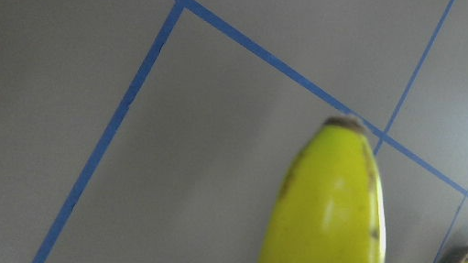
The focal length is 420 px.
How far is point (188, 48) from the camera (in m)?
0.39
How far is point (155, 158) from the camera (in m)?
0.40
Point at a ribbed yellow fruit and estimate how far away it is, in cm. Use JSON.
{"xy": [322, 252], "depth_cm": 12.1}
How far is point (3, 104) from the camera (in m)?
0.31
